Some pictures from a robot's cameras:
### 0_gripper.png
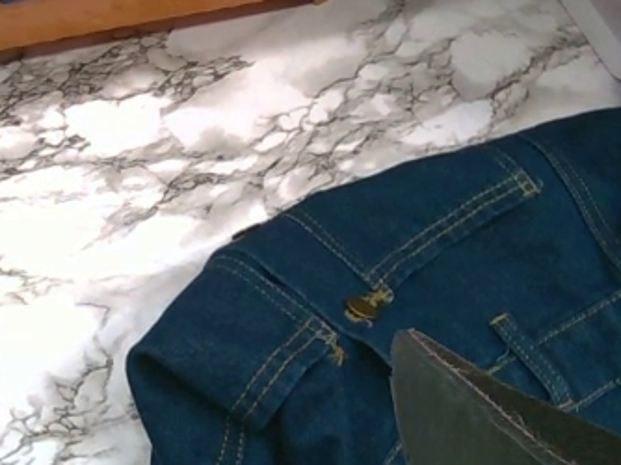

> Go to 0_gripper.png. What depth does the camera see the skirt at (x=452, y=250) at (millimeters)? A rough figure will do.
about 399 mm
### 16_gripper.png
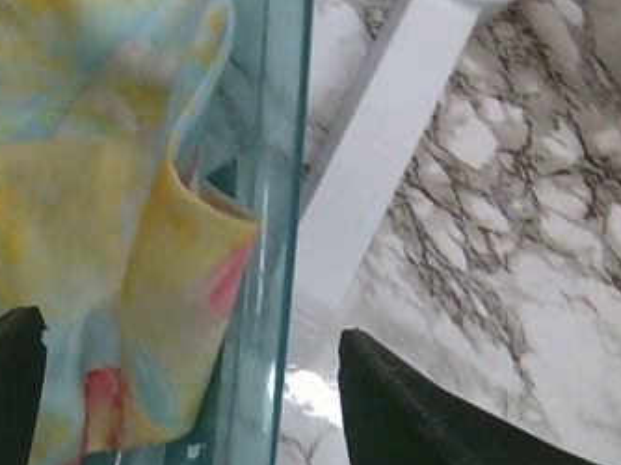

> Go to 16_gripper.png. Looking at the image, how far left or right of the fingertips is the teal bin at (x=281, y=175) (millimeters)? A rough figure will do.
right: 25 mm
